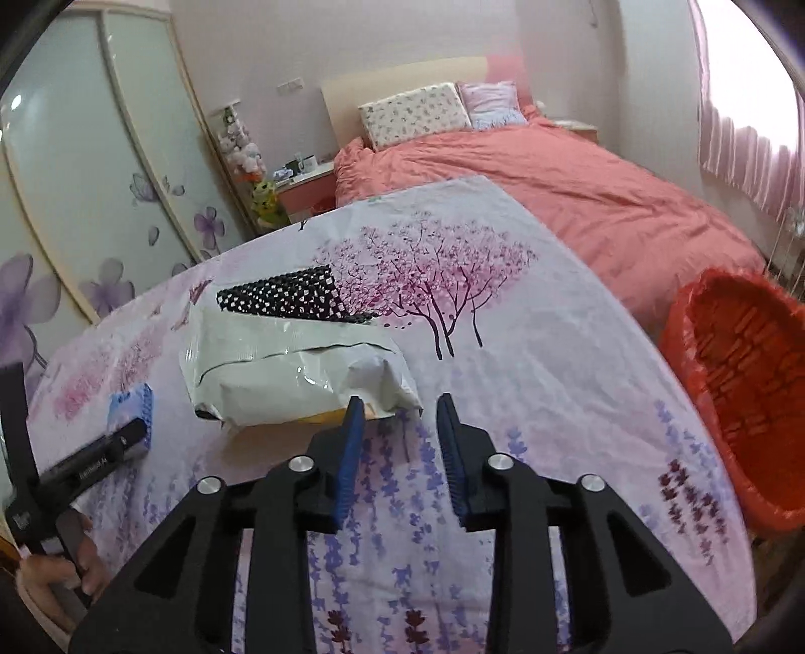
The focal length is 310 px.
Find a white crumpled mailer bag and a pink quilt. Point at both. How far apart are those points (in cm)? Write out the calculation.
White crumpled mailer bag: pixel (297, 373), depth ≈ 12.3 cm
Pink quilt: pixel (579, 186), depth ≈ 89.6 cm
Offset across the image ≈ 85.3 cm
Depth offset = 89.6 − 12.3 = 77.3 cm
Total distance = √(offset across the image² + depth offset²) = √(85.3² + 77.3²) = 115.1 cm
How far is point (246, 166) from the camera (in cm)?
171.0
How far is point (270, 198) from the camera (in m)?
1.890
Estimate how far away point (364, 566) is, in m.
0.116
